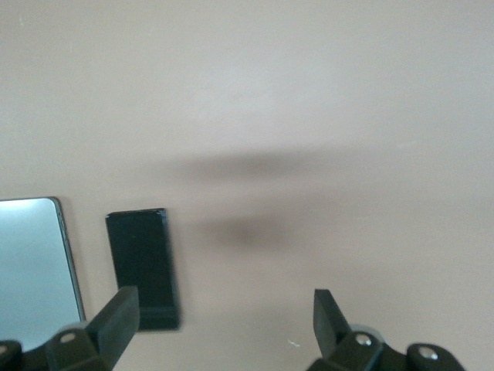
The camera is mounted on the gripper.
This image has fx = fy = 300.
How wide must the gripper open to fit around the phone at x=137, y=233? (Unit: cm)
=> 7.2 cm
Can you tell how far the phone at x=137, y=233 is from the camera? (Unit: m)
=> 0.357 m
